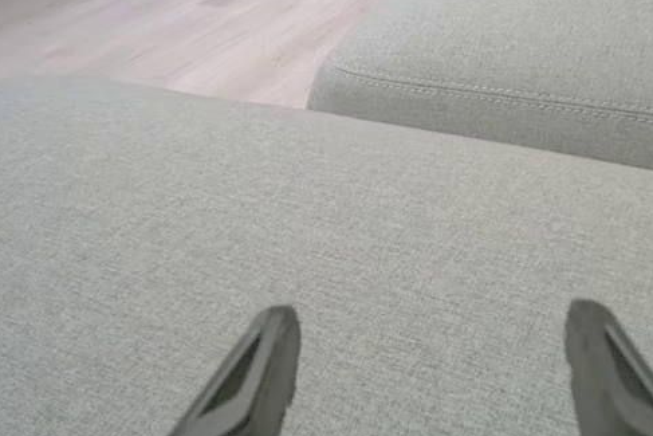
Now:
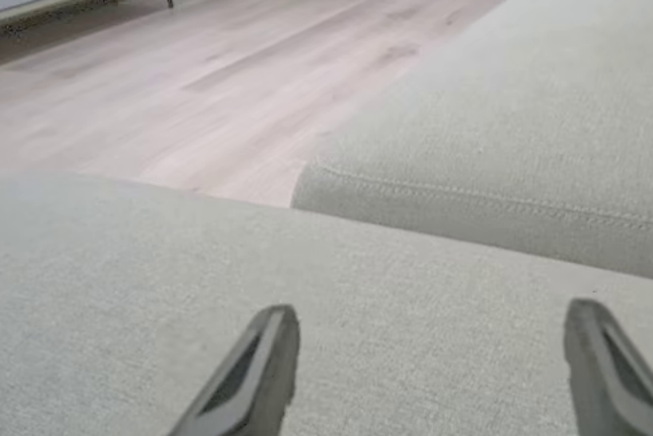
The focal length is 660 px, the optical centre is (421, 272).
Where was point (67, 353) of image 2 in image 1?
[39, 259]
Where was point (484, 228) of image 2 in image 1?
[517, 131]
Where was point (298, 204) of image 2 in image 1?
[311, 107]
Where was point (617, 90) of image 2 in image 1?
out of view
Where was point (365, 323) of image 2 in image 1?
[377, 226]
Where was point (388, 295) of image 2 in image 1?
[404, 196]
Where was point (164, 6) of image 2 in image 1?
out of view
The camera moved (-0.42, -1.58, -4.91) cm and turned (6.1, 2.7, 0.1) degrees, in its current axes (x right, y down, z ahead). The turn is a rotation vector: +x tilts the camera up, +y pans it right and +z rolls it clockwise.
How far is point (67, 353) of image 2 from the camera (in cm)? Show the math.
In image 1: (39, 259)
Lens distortion: small
Without the rotation = (39, 259) rotated by (-6.1, -2.7, -0.1) degrees = (-5, 331)
Disparity in x = -5 - 67 = -72 px
Pixels from centre = -5 - 421 = -426 px
Depth = (focal length * move right - pixels from centre * move ahead) / disparity = (660 * (-0.42) - (-426) * (-4.91)) / (-72) = (-277.2 - 2091.66) / (-72) = -2368.86 / (-72) = 32.9 cm
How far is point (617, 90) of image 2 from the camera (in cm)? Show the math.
In image 1: out of view, so can't triangulate
Depth: about 64.4 cm
